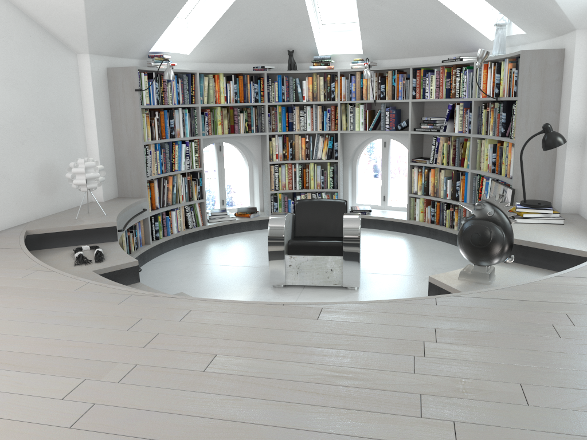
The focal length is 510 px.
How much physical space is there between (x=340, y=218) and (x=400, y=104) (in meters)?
2.33

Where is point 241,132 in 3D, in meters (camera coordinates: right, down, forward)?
(-0.67, -0.93, 6.52)

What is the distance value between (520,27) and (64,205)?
462 centimetres

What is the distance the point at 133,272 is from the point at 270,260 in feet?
4.11

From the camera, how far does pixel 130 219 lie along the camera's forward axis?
4.89 metres

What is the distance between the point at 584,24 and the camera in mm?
3908

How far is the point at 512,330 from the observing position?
2.15m

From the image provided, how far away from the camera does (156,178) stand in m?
5.66

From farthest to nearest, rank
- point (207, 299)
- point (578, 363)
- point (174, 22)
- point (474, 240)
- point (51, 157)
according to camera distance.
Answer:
point (174, 22)
point (51, 157)
point (474, 240)
point (207, 299)
point (578, 363)

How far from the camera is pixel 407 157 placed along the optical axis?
1163 inches

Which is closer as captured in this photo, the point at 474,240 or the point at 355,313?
the point at 355,313

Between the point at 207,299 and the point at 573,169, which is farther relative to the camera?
the point at 573,169

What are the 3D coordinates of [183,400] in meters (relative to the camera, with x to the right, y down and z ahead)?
(-0.37, 0.65, 1.70)

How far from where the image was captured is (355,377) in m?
1.81

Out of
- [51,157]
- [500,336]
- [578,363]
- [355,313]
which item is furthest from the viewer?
[51,157]

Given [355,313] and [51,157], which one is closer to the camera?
[355,313]

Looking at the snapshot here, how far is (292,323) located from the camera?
7.43ft

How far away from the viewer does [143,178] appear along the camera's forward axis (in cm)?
540

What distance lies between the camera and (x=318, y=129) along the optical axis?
22.0 feet

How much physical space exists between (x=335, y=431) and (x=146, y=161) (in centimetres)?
443

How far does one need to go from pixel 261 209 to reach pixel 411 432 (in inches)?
223

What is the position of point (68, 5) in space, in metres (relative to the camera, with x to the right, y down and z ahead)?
(-1.84, -1.63, 4.15)

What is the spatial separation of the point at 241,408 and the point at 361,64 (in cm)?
540
